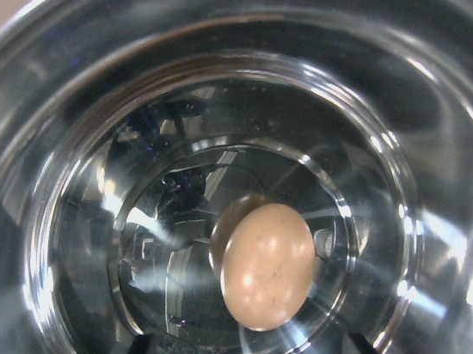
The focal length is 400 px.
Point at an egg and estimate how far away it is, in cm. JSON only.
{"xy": [269, 259], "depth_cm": 18.5}
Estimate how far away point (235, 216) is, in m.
0.211
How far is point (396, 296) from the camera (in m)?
0.220
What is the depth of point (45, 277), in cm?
17.7
